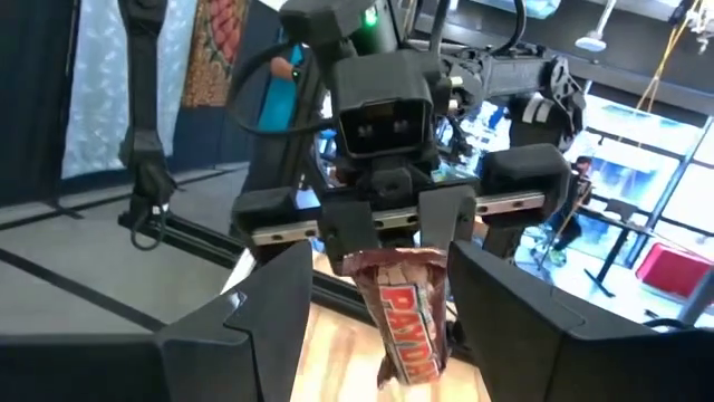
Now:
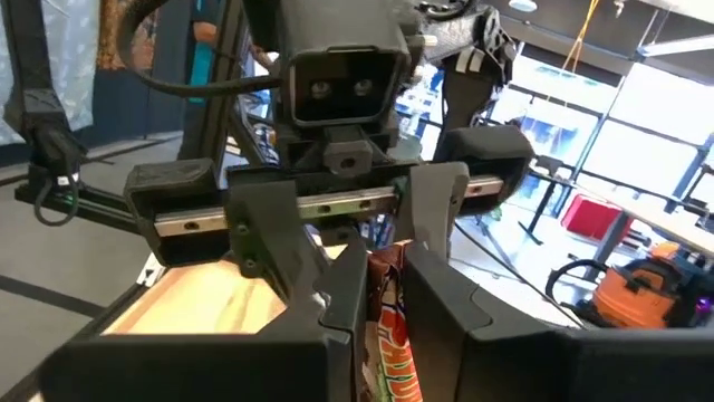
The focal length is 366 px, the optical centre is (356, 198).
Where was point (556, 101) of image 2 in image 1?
[629, 141]
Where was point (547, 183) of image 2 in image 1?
[618, 230]
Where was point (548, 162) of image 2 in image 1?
[619, 206]
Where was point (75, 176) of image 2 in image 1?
[165, 206]
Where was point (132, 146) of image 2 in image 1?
[202, 175]
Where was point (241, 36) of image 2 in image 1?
[320, 89]
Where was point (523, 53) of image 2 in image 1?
[591, 91]
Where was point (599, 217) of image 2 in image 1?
[684, 270]
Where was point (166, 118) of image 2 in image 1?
[235, 150]
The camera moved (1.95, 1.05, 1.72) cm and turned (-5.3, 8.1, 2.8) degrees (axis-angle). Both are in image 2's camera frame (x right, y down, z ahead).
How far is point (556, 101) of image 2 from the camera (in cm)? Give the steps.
In image 1: (629, 141)
Lens distortion: small
With the camera's turn undone = (629, 141) rotated by (5.3, -8.1, -2.8) degrees = (556, 101)
Shift in x = 556 - 556 = 0 px, too small to triangulate
Depth: about 426.5 cm
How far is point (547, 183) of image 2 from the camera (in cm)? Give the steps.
In image 1: (618, 230)
Lens distortion: small
With the camera's turn undone = (618, 230) rotated by (5.3, -8.1, -2.8) degrees = (546, 184)
Shift in x = 546 - 547 = -1 px, too small to triangulate
Depth: about 443.3 cm
